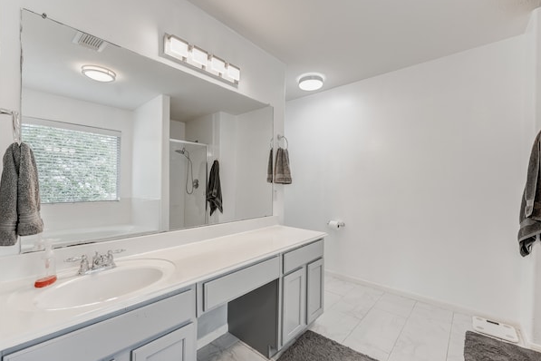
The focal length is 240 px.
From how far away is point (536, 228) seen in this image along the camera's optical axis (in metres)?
1.69

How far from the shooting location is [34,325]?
746 millimetres

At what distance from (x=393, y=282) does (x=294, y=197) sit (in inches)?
64.9

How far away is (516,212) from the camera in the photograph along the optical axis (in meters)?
2.02

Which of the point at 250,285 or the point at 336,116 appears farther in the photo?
the point at 336,116

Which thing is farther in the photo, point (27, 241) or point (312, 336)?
point (312, 336)

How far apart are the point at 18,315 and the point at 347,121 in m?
3.11

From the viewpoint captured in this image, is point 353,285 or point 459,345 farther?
point 353,285

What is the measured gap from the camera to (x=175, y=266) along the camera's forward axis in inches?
49.7

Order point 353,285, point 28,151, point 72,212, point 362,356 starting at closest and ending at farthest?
point 28,151 → point 72,212 → point 362,356 → point 353,285

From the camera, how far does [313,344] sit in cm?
181

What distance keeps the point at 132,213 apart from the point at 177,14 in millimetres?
1351

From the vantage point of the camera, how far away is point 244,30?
6.62ft

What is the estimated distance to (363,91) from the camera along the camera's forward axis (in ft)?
9.52

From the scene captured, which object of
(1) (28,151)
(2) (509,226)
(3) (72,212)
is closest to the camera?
(1) (28,151)

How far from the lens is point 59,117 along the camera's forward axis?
123 cm

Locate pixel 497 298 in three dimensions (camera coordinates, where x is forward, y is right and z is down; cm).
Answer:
(208, 204, 106)

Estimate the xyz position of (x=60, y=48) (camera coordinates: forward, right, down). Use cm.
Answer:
(123, -106, -67)

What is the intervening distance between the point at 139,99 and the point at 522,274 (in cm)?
326

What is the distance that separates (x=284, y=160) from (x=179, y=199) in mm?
1138

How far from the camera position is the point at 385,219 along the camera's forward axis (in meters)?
2.71

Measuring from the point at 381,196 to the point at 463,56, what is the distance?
5.12 ft

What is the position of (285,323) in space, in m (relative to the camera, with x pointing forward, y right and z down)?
(1.68, 0.11, 1.02)
